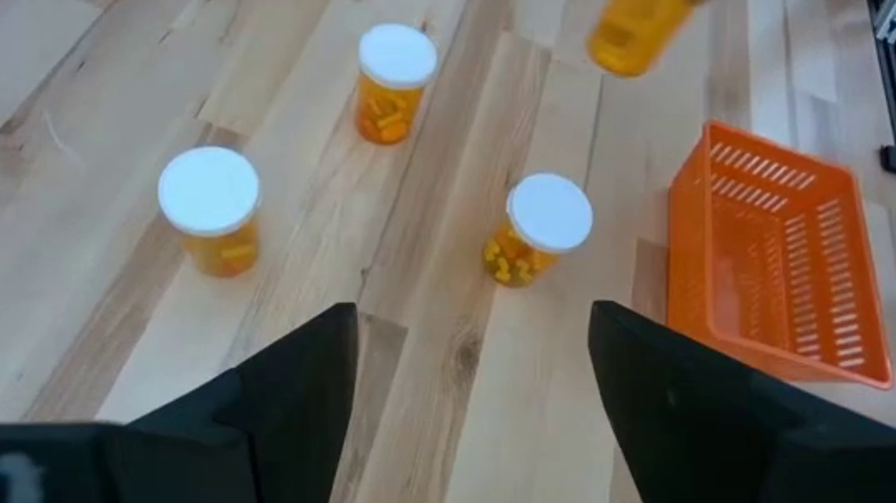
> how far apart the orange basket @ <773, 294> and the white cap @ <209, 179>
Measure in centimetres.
It's about 36.7cm.
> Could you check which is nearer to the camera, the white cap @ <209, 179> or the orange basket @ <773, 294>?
The white cap is nearer.
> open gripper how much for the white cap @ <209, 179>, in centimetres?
4.4cm
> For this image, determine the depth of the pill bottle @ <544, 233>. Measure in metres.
I'd say 0.278m.
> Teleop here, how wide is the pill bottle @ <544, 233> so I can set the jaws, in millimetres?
That'd be about 38mm.
